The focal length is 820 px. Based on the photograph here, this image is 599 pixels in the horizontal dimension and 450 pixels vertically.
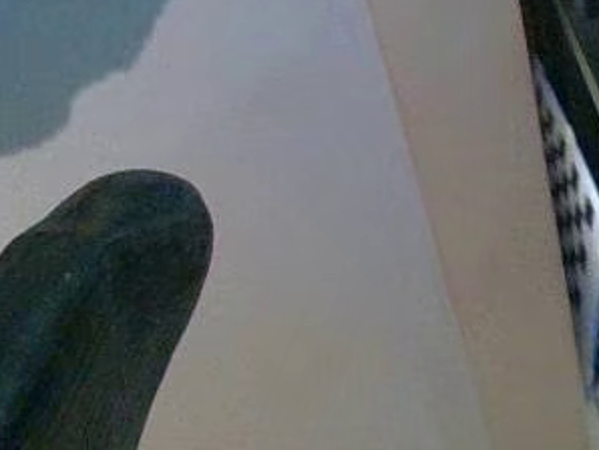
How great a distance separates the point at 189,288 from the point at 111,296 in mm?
24

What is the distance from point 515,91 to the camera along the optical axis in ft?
1.69

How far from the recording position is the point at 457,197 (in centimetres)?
57.6

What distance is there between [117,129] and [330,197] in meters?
0.15

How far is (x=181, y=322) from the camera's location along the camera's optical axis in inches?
4.02

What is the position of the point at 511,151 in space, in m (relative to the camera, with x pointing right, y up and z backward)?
(0.145, 0.050, -0.549)

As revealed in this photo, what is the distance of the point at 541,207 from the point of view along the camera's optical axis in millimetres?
581

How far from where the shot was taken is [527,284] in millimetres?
631

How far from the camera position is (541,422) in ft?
2.45

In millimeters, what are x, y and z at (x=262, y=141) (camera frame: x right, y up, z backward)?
(-24, 57, -559)

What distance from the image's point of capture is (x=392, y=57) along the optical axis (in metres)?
0.51

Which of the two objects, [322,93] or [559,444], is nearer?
[322,93]

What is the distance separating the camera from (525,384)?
28.02 inches

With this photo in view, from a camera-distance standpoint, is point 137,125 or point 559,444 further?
point 559,444

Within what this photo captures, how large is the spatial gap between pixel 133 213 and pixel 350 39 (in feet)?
1.42

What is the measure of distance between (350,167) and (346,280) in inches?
4.34

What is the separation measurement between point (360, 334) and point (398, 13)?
294 millimetres

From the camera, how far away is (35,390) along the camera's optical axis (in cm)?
6.7

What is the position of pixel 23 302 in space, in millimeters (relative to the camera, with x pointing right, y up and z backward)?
(-23, -6, -73)
